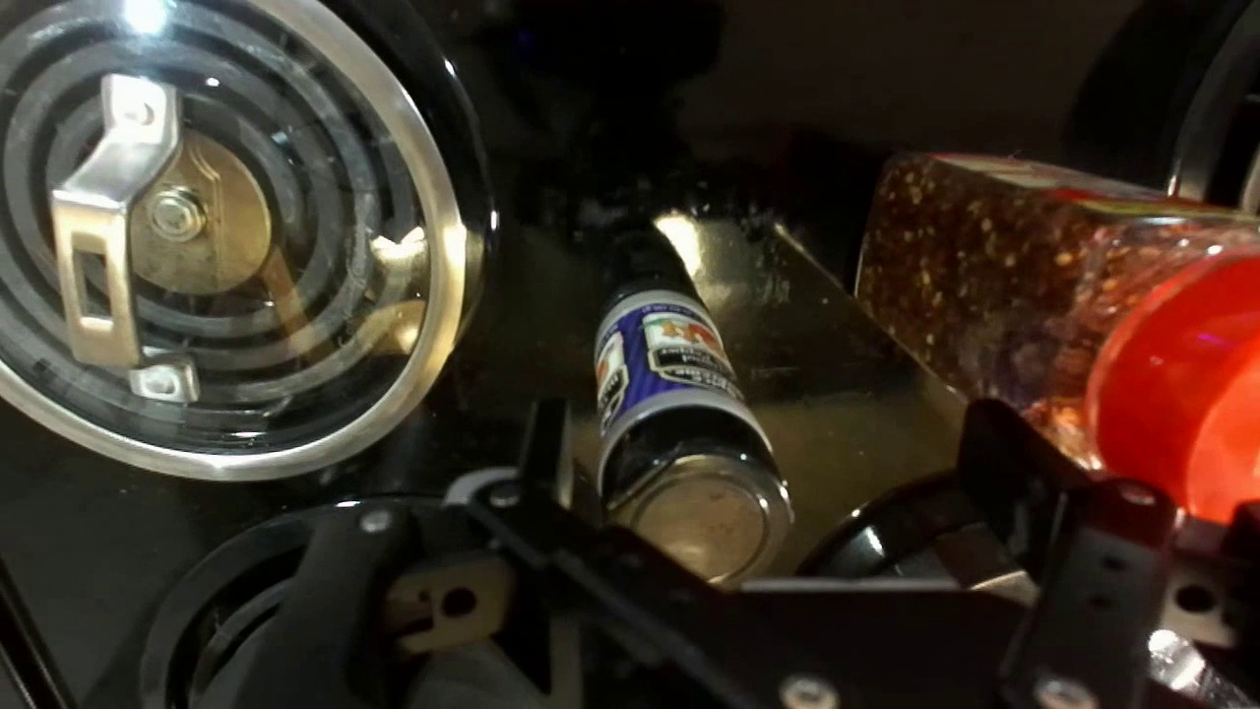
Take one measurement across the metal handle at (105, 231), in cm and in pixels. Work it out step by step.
Actual size: about 8.0 cm
Edges: (84, 362), (131, 77)
Size in the image = sqrt((131 - 84)^2 + (362 - 77)^2) = 289 px
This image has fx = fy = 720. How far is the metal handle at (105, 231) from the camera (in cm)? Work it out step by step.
Distance from the camera = focal length * actual size / size in the image = 720 * 8.0 / 289 = 19.9 cm
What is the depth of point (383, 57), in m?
0.21
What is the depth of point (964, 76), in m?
0.24
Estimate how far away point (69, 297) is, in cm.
19.3
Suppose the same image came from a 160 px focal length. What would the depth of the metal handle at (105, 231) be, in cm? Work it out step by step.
Distance from the camera = focal length * actual size / size in the image = 160 * 8.0 / 289 = 4.4 cm
